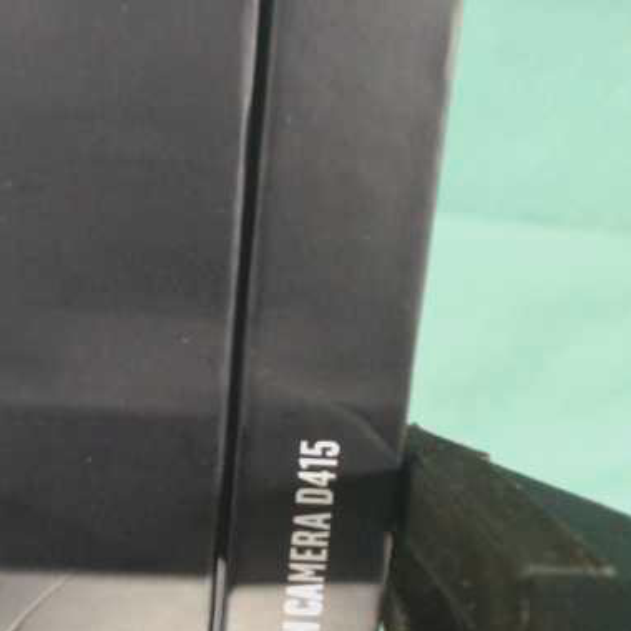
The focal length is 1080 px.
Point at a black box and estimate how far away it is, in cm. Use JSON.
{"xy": [357, 67], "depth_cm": 10.7}
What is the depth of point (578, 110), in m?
0.36
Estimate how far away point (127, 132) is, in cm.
10.7
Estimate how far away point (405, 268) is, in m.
0.12
